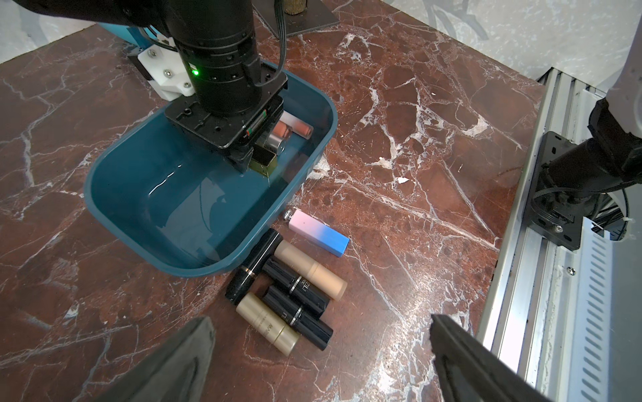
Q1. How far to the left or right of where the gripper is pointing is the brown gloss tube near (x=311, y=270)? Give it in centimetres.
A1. left: 0.9

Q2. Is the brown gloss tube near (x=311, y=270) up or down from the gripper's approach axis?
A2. down

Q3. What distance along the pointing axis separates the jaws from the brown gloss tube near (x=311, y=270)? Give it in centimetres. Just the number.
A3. 11.9

